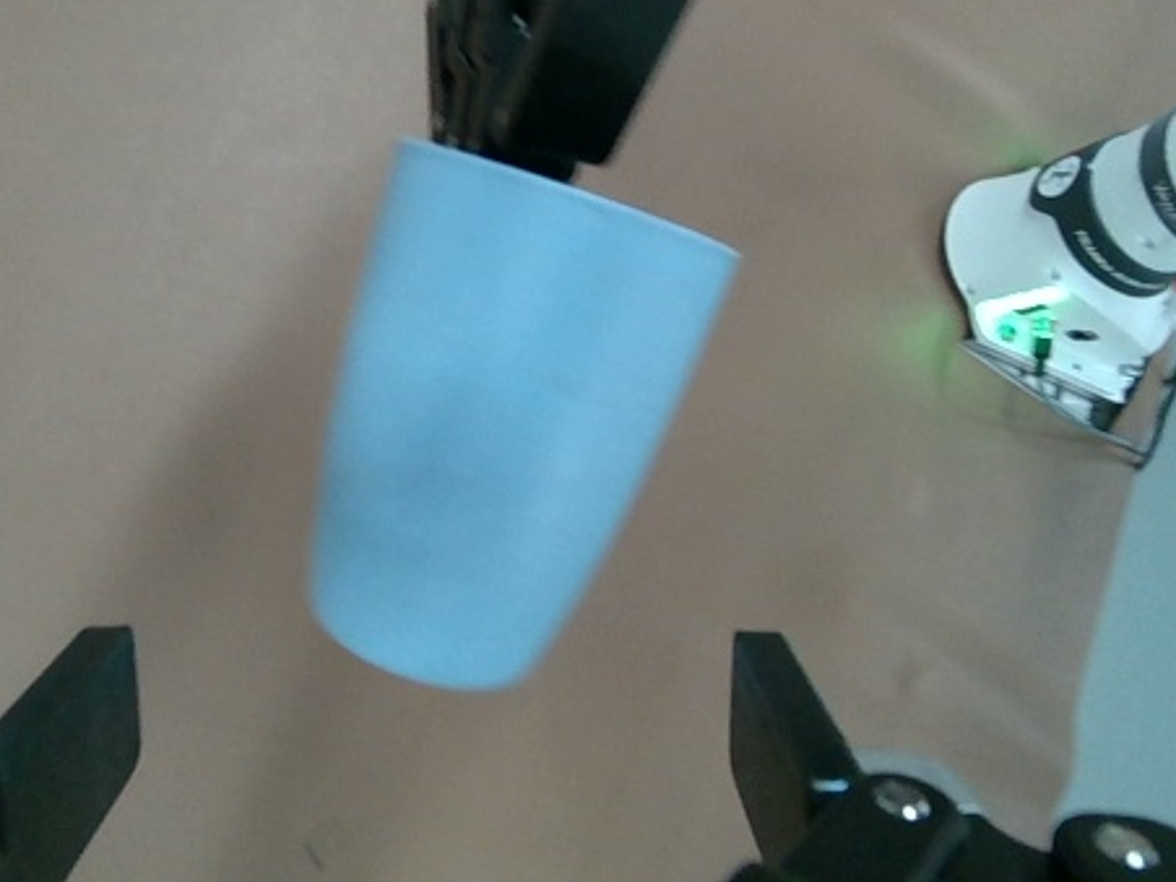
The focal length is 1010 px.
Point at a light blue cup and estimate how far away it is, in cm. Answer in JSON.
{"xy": [532, 318], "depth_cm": 20.1}
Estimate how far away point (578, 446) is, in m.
0.210
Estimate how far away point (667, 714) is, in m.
0.704
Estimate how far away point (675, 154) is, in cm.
81.9
